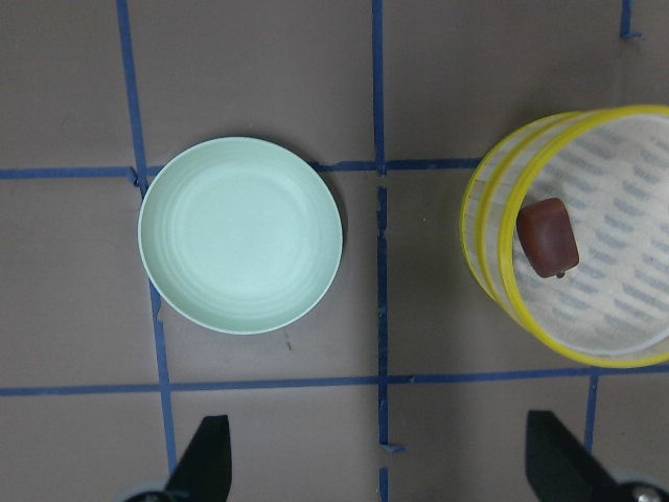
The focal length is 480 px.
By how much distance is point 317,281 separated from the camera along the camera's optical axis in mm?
500

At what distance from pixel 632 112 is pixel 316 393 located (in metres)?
0.407

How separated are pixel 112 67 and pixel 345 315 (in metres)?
0.341

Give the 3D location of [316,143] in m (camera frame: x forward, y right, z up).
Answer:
(0.490, -0.021, 0.110)

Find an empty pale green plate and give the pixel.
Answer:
(241,235)

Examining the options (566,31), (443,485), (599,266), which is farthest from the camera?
(443,485)

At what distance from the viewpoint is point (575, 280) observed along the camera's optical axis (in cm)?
43.8

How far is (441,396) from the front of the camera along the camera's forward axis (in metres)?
0.550

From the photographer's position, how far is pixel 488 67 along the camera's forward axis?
481 mm

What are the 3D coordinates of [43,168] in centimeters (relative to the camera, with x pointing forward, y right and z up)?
(48.4, -29.4, 8.4)

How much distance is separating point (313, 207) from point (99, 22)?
26.8cm

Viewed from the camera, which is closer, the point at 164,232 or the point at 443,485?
the point at 164,232

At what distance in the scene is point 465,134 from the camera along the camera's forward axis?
0.493 meters

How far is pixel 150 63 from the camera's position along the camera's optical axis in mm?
469

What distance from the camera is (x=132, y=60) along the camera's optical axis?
0.468 m

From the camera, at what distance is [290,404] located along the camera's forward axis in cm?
54.5

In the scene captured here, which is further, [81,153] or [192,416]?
[192,416]

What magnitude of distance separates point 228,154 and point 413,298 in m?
0.244
